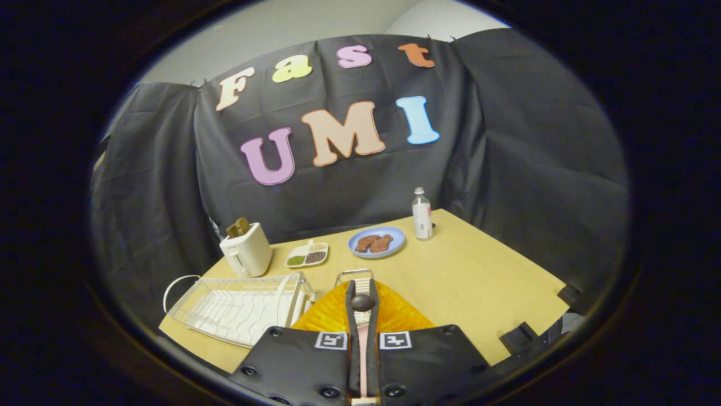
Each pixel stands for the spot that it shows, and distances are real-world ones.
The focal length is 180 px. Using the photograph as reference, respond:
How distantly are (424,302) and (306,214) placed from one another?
2.561 feet

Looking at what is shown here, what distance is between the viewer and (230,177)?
848 millimetres

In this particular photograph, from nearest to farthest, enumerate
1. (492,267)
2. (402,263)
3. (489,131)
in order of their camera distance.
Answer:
(492,267) → (402,263) → (489,131)

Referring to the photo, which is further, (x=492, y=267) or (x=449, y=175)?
(x=449, y=175)

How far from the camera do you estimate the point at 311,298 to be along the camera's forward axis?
0.409 meters

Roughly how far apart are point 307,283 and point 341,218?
0.569 metres

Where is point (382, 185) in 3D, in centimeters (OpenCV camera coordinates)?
(9.3, -14.3, 90.1)

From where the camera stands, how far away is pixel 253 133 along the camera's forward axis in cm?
79.9

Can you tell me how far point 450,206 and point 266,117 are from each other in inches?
45.39

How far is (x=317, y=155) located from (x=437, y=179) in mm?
614

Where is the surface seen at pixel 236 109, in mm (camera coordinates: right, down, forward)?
(-761, -693, 736)

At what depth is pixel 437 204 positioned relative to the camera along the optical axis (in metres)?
0.901

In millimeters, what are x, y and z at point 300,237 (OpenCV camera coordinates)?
(-358, 176, 991)

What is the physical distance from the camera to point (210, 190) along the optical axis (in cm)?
84.3

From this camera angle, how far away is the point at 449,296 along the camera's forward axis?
0.330 meters

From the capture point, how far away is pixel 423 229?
0.587 m

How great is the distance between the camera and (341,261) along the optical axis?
586 millimetres

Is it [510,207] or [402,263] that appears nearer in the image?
[402,263]

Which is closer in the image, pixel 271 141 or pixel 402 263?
pixel 402 263

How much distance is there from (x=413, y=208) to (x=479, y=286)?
0.348m

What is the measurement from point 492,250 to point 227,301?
806 mm

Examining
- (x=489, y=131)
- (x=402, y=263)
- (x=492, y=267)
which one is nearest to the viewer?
(x=492, y=267)

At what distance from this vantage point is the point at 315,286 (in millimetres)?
473
